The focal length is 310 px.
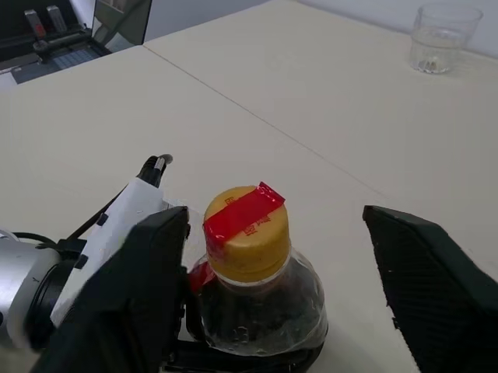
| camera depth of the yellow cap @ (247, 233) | 8.8 centimetres |
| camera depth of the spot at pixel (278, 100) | 44.7 centimetres |
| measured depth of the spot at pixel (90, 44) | 93.0 centimetres |
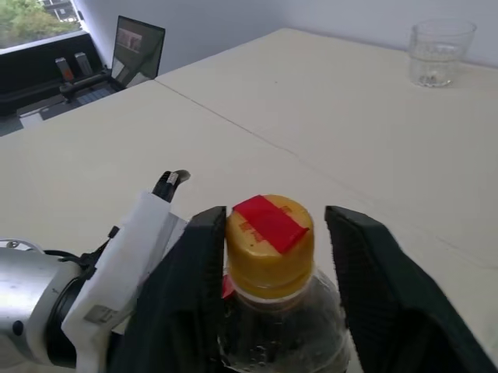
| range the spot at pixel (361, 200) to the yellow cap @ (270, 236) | 26.3 centimetres |
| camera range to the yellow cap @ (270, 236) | 8.5 centimetres |
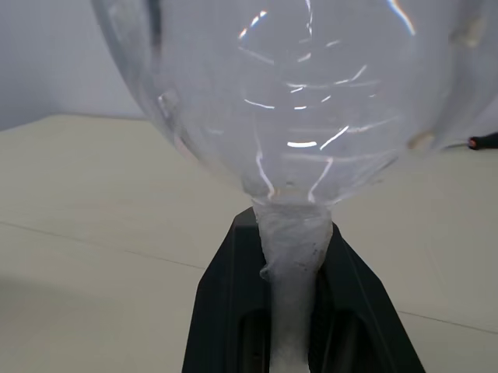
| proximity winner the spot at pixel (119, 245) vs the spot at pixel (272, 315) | the spot at pixel (272, 315) |
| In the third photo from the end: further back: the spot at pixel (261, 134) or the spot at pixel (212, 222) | the spot at pixel (261, 134) |
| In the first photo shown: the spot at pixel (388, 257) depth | 8.8 centimetres |
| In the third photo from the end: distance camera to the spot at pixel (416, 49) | 49.0 centimetres |
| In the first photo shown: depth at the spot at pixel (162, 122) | 42.7 centimetres |
